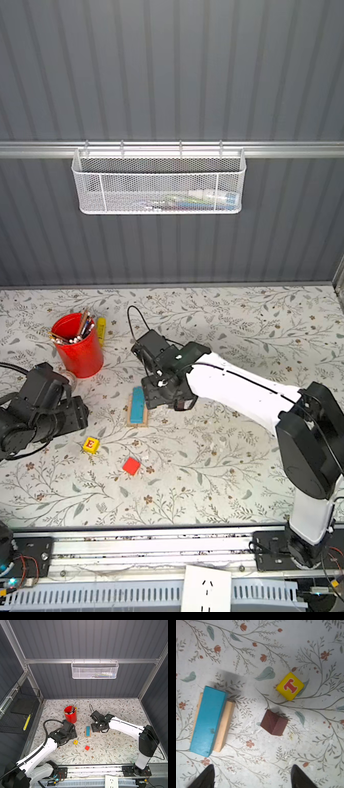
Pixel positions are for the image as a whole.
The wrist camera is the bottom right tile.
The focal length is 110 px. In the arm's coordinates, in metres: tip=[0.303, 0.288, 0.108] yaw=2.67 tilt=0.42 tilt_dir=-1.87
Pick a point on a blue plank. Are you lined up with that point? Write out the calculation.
Blue plank: pixel (208, 721)
Going straight down, the gripper lands at: (255, 736)
Offset right in the picture ~ -0.062 m
Offset up in the picture ~ 0.031 m
Picture right, in the arm's axes = (cos(yaw), sin(yaw)) = (cos(2.67), sin(2.67)) = (-0.891, 0.454)
Picture up, in the arm's axes = (-sin(yaw), cos(yaw)) = (-0.454, -0.891)
Move = offset right * picture right + offset up * picture up = -0.062 * (-0.891, 0.454) + 0.031 * (-0.454, -0.891) = (0.041, -0.056) m
Target = tip + move = (0.303, 0.288) + (0.041, -0.056) = (0.344, 0.232) m
Length of the move = sqrt(0.041**2 + (-0.056)**2) = 0.069 m
Lined up (within 0.02 m)? 0.069 >= 0.02, so no
